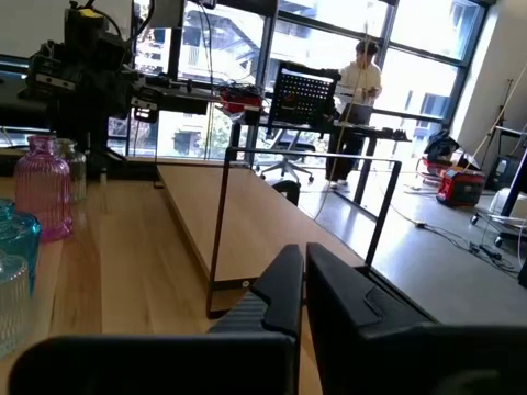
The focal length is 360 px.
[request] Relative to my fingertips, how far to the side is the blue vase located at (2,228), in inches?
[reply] 9.6 inches left
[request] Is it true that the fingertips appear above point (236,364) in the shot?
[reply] yes
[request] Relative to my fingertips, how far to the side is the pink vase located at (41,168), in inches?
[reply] 10.9 inches left
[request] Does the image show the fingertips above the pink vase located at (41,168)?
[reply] no
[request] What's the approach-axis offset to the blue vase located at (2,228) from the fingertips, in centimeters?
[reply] approx. 18.4 centimeters
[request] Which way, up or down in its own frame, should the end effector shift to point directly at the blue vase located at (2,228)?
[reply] down
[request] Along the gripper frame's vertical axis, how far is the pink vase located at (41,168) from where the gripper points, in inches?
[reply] 2.2 inches down
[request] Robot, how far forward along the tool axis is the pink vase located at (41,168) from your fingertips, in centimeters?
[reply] approx. 30.1 centimeters
